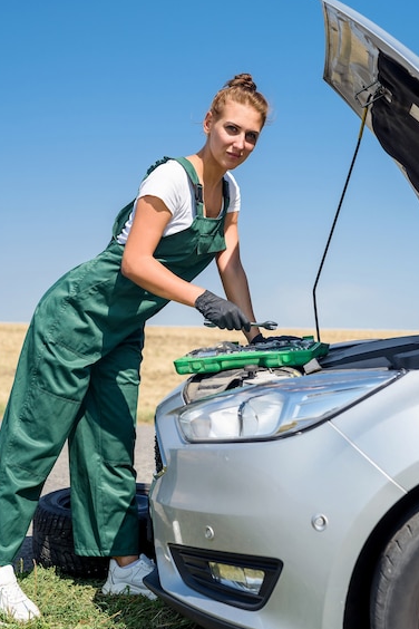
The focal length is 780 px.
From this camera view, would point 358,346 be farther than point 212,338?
No

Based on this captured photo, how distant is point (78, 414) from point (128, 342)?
37 cm

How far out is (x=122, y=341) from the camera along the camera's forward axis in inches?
128

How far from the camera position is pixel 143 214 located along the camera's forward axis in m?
2.93

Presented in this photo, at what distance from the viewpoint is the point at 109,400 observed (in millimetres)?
3256

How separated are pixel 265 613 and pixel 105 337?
4.62ft

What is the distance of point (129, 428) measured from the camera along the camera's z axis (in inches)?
130

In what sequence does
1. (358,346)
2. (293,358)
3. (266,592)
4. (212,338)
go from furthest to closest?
(212,338), (358,346), (293,358), (266,592)

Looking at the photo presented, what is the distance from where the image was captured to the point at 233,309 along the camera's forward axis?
278 centimetres

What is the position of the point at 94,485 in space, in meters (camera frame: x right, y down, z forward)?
(-0.48, 0.71, 3.22)

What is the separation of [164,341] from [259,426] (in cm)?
2624

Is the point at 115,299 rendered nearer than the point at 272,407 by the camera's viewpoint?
No

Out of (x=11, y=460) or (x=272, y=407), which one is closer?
(x=272, y=407)

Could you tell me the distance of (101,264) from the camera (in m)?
3.11

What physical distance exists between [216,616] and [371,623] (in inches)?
17.3

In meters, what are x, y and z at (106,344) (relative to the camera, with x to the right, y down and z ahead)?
(-0.42, 0.12, 3.13)

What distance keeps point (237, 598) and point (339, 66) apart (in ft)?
6.78

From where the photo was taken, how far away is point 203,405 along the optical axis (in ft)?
7.66

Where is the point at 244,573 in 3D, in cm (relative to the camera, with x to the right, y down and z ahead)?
(9, 70, 210)

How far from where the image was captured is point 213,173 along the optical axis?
125 inches

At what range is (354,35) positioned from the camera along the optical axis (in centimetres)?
270

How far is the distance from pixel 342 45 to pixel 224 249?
0.95 metres

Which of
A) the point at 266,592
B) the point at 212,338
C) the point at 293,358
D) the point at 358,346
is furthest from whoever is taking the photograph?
the point at 212,338
